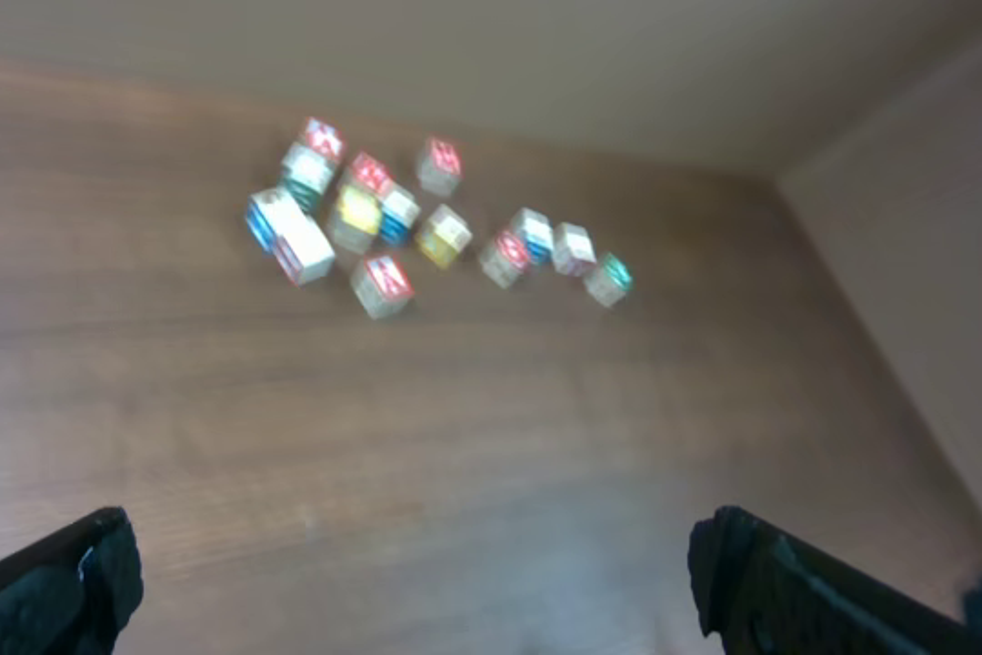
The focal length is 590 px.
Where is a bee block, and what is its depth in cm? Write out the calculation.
Location: (382, 290)
Edges: (367, 258), (394, 312)
Apparent span = √((394 - 367)² + (312 - 258)²) = 60 px
Real span ≈ 4.7 cm
Depth = focal length · real span / apparent span = 590 · 4.7 / 60 = 46.2 cm
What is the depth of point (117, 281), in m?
0.40
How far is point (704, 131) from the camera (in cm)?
76.2
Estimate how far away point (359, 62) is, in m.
0.53
